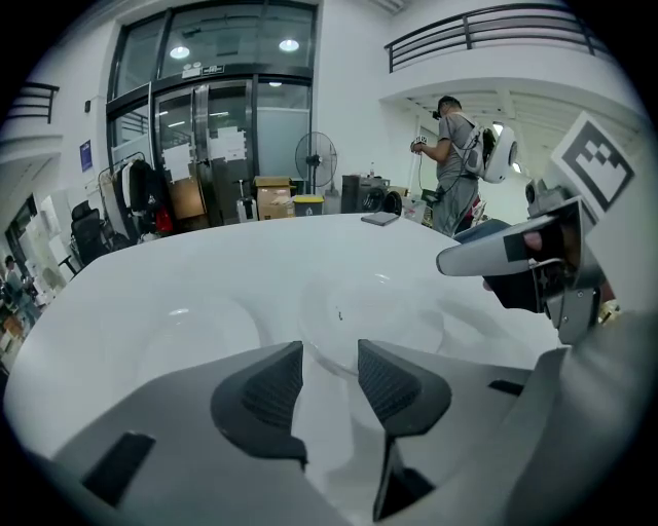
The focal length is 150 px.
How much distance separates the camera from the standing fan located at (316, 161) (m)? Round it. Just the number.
2.0
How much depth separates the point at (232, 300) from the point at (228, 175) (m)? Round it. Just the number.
1.9
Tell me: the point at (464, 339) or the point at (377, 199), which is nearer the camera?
point at (464, 339)
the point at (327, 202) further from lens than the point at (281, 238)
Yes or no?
Yes.
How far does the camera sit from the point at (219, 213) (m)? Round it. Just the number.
2.3
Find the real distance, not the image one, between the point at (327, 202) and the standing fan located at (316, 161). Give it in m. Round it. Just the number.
0.7
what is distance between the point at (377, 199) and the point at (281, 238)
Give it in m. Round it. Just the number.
2.3
